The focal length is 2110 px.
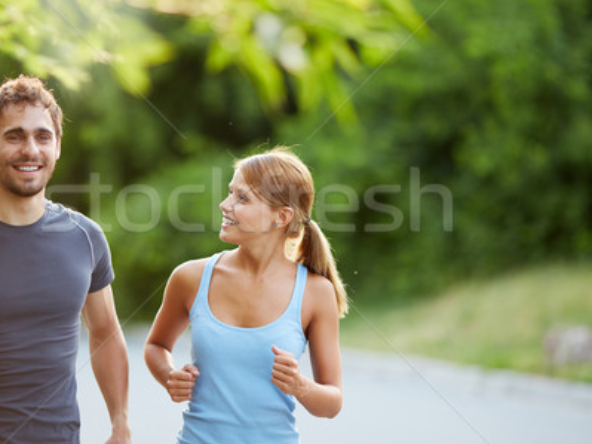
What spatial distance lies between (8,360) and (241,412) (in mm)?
546

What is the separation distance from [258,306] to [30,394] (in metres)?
0.58

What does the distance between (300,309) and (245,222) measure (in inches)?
9.7

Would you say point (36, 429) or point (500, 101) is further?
point (500, 101)

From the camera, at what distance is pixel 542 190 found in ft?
115

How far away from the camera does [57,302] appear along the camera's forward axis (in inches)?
185

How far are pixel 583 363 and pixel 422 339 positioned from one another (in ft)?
19.9

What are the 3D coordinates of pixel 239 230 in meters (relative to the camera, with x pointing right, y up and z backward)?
(-0.13, -0.02, -4.93)

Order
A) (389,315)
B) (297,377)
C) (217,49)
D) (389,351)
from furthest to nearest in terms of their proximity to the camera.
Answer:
(389,315)
(389,351)
(297,377)
(217,49)

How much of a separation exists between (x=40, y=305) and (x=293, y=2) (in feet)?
6.09

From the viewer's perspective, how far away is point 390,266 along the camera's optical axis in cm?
3602

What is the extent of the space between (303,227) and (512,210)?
101 ft

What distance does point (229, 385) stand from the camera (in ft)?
15.7

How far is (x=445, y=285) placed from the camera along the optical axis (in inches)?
1356

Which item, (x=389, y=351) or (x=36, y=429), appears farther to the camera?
(x=389, y=351)

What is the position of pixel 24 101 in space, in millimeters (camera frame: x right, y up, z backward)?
(-612, 271, -4740)

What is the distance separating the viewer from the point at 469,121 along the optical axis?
35728mm

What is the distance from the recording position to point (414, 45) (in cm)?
3340

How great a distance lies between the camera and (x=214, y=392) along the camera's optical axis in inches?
189

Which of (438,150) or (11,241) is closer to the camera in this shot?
(11,241)

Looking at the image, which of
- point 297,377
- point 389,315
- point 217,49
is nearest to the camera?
point 217,49

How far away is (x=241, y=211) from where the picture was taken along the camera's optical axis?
4917 millimetres

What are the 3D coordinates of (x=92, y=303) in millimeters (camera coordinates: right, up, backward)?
(-502, -202, -5205)
